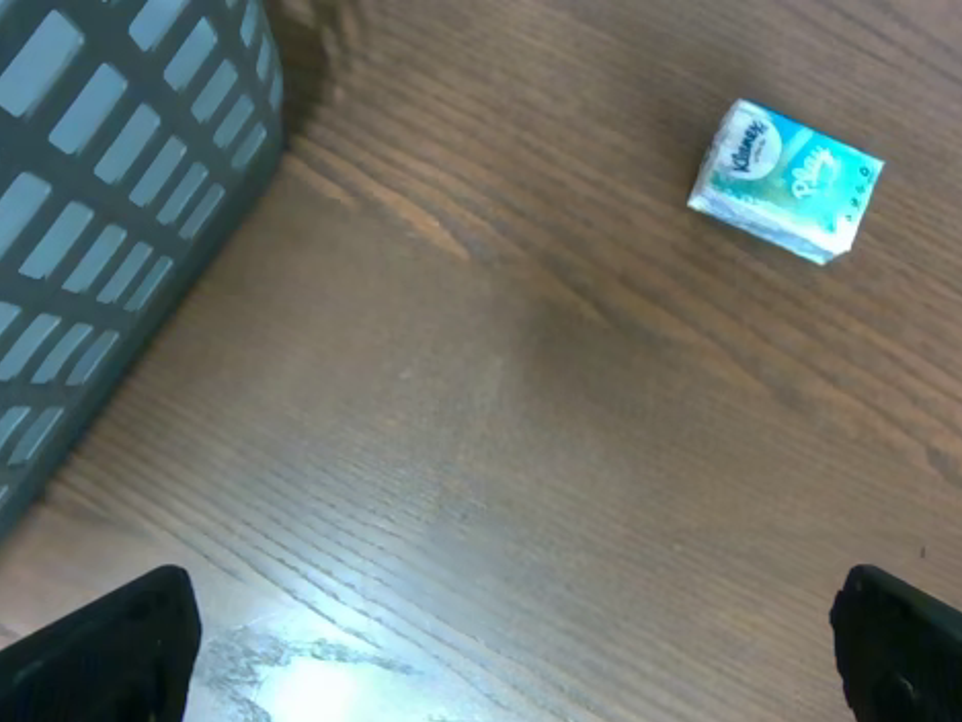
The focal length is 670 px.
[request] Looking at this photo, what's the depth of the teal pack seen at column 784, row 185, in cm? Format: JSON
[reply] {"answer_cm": 30.6}
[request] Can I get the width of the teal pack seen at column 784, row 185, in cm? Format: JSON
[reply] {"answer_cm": 5.2}
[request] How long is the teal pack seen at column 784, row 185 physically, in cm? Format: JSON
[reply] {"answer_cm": 7.5}
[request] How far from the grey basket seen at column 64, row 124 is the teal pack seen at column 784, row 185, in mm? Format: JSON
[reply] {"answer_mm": 279}
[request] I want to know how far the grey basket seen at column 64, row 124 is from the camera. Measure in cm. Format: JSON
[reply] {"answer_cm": 17.7}
